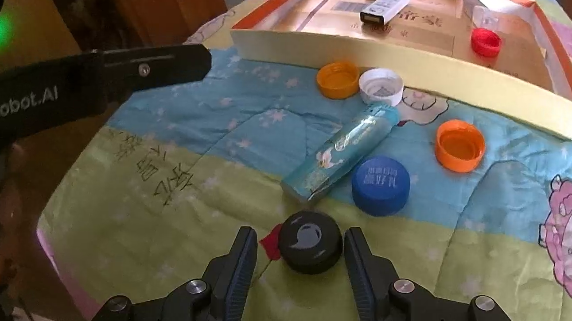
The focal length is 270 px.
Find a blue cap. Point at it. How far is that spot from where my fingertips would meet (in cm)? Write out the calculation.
Where the fingertips would meet: pixel (305, 239), depth ≈ 12.9 cm
Blue cap: pixel (380, 181), depth ≈ 12.8 cm
Ahead = object depth − fingertip depth = 12.8 − 12.9 = -0.1 cm
Right of the fingertips ≈ 3.6 cm
Down from the fingertips ≈ -2.8 cm
Distance = √(ahead² + right² + down²) = √((-0.1)² + 3.6² + (-2.8)²) = 4.6 cm
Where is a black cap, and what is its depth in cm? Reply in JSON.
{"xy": [309, 236], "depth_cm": 12.1}
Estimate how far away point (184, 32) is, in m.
0.30
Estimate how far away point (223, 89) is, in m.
0.22
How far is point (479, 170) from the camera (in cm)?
13.4
